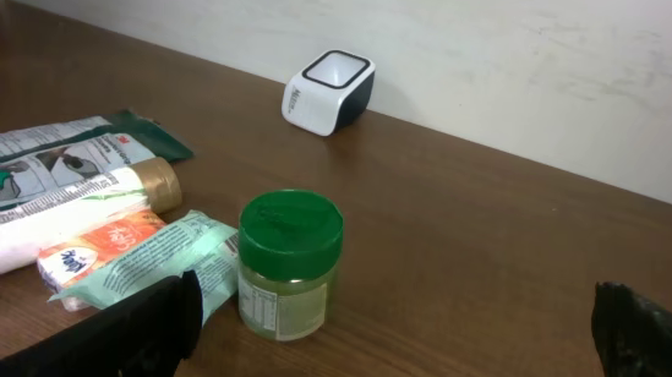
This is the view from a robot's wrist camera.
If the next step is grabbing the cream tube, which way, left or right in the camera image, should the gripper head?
left

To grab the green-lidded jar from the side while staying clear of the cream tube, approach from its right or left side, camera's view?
right

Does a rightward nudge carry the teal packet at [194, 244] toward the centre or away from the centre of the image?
toward the centre

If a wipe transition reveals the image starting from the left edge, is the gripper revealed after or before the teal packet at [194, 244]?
after

